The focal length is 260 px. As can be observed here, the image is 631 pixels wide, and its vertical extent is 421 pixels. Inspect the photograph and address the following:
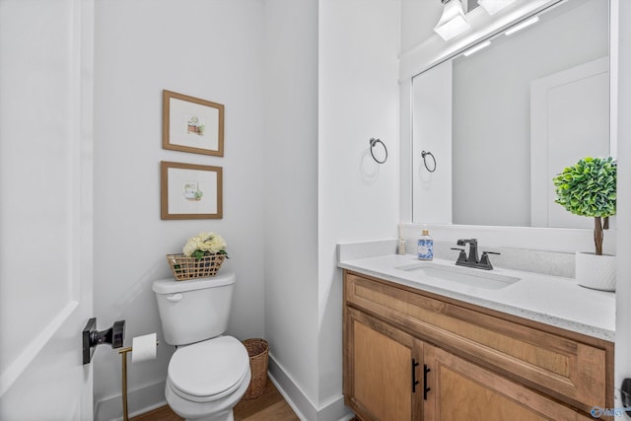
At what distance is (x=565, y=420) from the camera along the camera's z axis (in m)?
0.68

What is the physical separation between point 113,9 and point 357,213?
5.93ft

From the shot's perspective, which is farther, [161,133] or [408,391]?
[161,133]

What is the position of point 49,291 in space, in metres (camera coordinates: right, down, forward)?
(-0.39, 0.12, 0.38)

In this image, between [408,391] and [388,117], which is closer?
[408,391]

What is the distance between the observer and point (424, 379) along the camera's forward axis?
1019mm

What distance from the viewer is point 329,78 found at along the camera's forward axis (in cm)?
142

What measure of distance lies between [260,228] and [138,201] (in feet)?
2.60

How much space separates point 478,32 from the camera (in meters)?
1.41

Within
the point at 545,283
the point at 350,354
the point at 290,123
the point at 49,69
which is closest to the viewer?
the point at 49,69

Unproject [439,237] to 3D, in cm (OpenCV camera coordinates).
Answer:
(74, 16, 158)

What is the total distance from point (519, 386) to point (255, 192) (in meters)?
1.72

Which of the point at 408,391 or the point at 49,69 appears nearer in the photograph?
the point at 49,69

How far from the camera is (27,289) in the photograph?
1.00ft

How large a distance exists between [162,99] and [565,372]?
215 centimetres

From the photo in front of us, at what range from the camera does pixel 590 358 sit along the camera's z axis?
2.10ft

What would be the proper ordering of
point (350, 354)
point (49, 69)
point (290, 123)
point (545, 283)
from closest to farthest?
point (49, 69) < point (545, 283) < point (350, 354) < point (290, 123)

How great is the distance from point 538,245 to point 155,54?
233cm

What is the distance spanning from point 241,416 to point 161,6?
2.48 meters

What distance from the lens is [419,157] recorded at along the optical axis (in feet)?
5.65

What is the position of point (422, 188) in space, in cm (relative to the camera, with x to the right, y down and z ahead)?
(70, -14, 171)

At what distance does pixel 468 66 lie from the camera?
1508mm

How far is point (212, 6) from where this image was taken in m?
1.80
